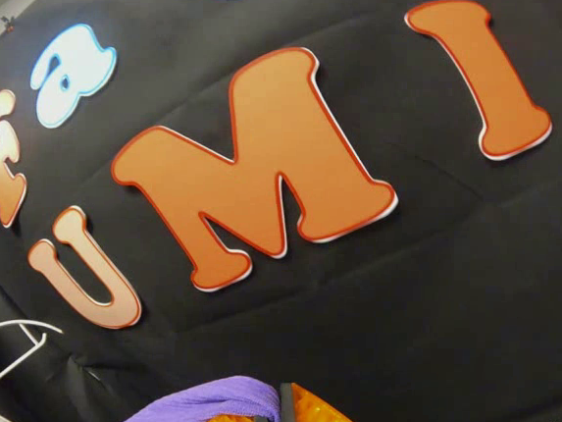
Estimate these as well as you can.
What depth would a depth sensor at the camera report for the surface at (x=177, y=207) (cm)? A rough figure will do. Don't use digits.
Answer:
Forty-nine centimetres.
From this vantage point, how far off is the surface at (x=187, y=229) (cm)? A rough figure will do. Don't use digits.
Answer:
Fifty centimetres.
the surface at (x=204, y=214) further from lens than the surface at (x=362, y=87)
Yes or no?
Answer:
Yes.
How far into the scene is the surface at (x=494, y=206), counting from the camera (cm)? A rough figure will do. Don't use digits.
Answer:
Forty-three centimetres.
